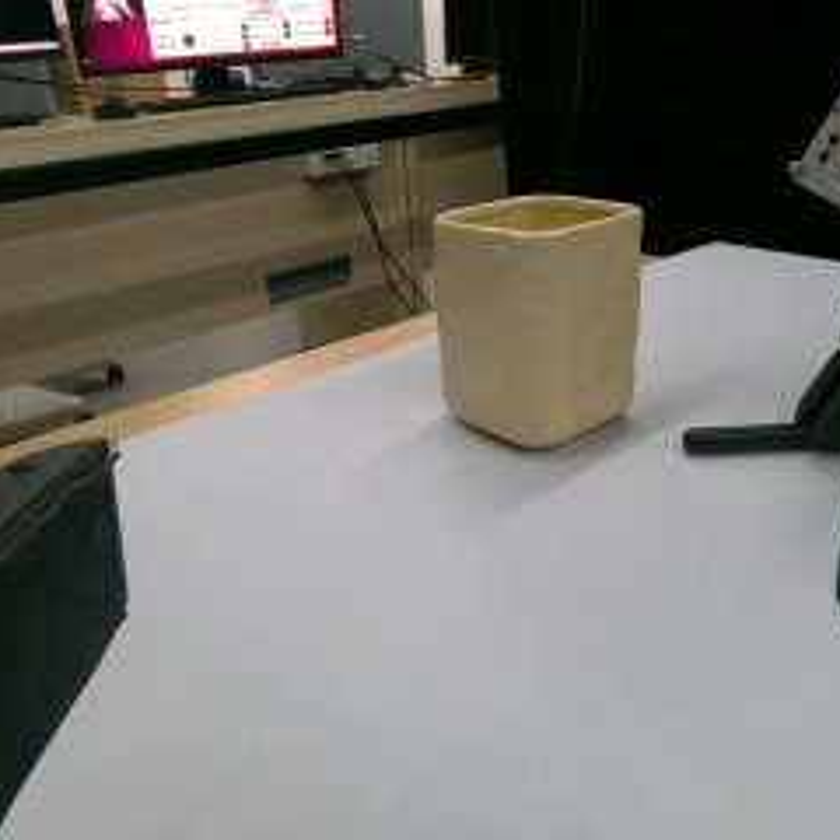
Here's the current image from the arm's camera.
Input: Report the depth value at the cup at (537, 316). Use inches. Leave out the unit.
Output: 13.4
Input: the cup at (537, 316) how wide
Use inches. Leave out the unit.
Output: 3.9
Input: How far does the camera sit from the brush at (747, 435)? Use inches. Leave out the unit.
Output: 14.2
